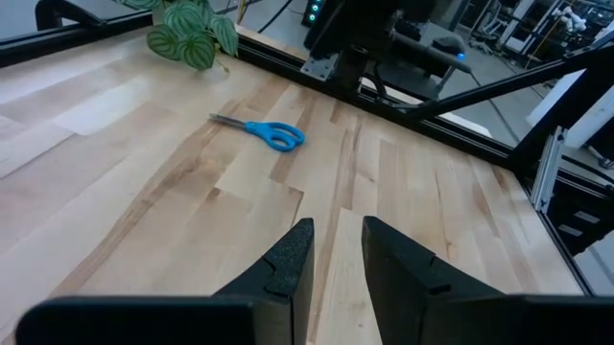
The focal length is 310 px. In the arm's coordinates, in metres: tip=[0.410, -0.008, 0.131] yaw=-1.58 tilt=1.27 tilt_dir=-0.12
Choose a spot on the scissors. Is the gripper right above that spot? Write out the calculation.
Scissors: pixel (273, 134)
Going straight down, the gripper lands: below the picture
Gap right in the picture ≈ -0.014 m
Gap up in the picture ≈ 0.274 m
Picture right, in the arm's axes = (cos(yaw), sin(yaw)) = (cos(-1.58), sin(-1.58)) = (-0.009, -1.000)
Picture up, in the arm's axes = (-sin(yaw), cos(yaw)) = (1.000, -0.009)
Move = gap right × picture right + gap up × picture up = -0.014 × (-0.009, -1.000) + 0.274 × (1.000, -0.009) = (0.274, 0.012) m
Goal = tip + move = (0.410, -0.008) + (0.274, 0.012) = (0.684, 0.004) m
Distance to move = √(0.274² + 0.012²) = 0.274 m
Lined up (within 0.02 m)? 0.274 ≥ 0.02, so no
